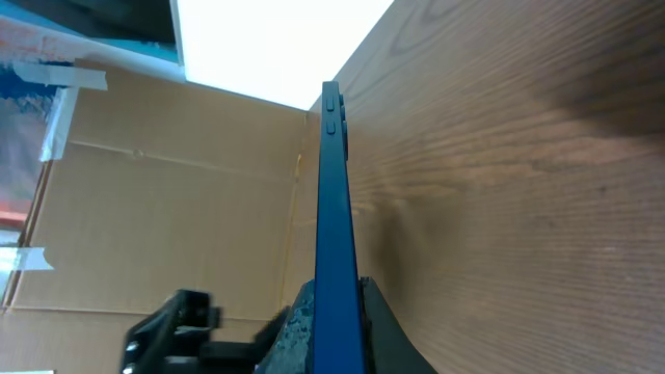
Guess how far pixel column 235, row 258 is from the lens. Measure in centimetres. -> It's roughly 84.6 cm from the lens.
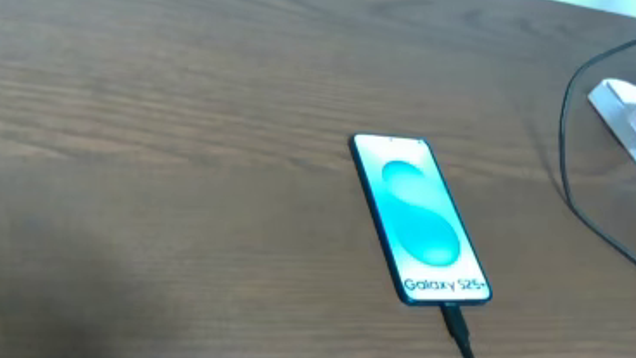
Guess how far pixel column 215, row 281 is from the lens. Measure in centimetres. -> It's roughly 34.2 cm from the lens.
